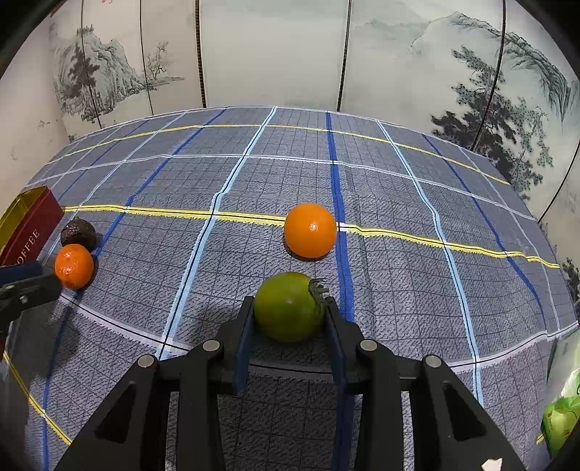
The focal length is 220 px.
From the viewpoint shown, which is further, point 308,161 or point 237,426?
point 308,161

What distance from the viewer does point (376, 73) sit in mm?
501

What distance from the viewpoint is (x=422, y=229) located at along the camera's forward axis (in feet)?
0.574

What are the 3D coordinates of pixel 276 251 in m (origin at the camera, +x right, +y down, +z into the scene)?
(-0.008, 0.004, 0.155)

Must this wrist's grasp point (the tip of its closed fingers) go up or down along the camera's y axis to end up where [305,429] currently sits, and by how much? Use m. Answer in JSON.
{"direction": "down", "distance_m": 0.055}

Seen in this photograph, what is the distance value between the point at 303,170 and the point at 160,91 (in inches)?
40.71

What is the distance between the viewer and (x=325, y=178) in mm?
217

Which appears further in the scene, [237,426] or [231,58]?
[231,58]

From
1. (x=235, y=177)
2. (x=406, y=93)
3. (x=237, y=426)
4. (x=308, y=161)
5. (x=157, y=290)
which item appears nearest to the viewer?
(x=237, y=426)

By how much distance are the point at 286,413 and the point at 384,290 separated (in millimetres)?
97

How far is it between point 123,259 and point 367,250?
0.633 ft

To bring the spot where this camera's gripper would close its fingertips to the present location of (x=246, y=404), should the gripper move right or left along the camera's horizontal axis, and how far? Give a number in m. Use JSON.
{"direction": "left", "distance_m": 0.022}

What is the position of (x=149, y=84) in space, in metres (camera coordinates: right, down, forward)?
(-0.696, -0.813, 0.736)

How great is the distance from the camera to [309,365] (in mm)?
105

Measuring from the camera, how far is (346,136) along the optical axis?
0.300 metres

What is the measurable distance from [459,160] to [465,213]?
0.196 m

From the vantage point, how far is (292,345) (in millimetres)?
113

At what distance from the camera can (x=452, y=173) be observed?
0.262 metres

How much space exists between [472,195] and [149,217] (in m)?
0.393

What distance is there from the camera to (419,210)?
0.630 ft

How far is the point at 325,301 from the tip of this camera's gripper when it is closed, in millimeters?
33

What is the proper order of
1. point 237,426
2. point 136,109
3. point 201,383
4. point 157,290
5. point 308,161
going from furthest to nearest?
point 136,109
point 308,161
point 157,290
point 237,426
point 201,383

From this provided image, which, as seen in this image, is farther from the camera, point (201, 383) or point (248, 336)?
point (248, 336)

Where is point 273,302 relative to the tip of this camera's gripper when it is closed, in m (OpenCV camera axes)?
(-0.007, -0.011, -0.031)

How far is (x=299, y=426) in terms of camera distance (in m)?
0.084

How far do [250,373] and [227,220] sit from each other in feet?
0.385

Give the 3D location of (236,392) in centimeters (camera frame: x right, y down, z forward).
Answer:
(-1.7, 5.0, 6.3)
